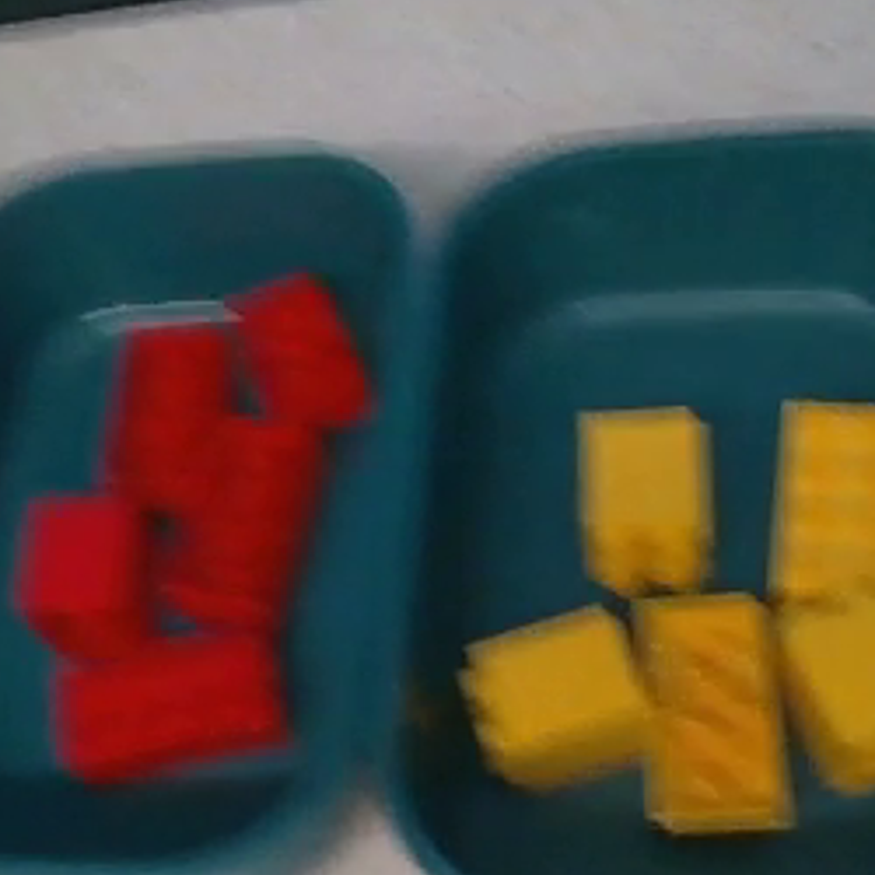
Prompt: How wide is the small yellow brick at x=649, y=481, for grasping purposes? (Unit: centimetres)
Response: 3.5 centimetres

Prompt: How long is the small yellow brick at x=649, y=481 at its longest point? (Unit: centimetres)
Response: 5.1 centimetres

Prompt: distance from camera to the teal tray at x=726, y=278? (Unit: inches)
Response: 17.5 inches

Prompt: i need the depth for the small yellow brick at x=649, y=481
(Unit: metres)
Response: 0.391 metres

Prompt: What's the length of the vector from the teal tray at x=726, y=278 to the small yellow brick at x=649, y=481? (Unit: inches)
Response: 3.8 inches

